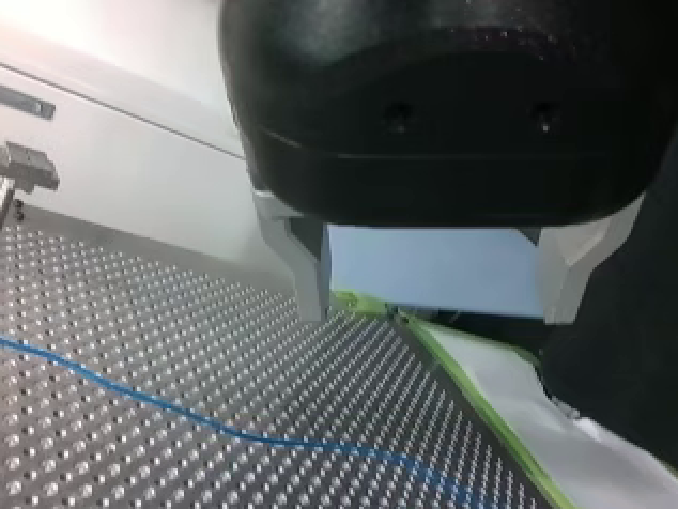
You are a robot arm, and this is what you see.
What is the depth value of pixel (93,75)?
48.0in
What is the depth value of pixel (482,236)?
52.4in
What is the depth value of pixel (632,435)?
39.6in
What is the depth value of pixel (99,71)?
50.3in
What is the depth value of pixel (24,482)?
15.5in
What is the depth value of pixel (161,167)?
48.4in
